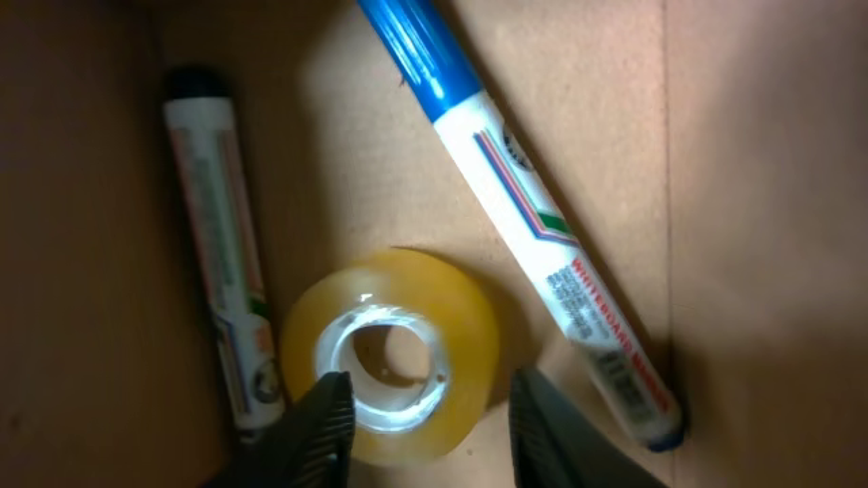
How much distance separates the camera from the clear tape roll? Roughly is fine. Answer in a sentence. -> The distance between the camera and the clear tape roll comes out to 12 cm.
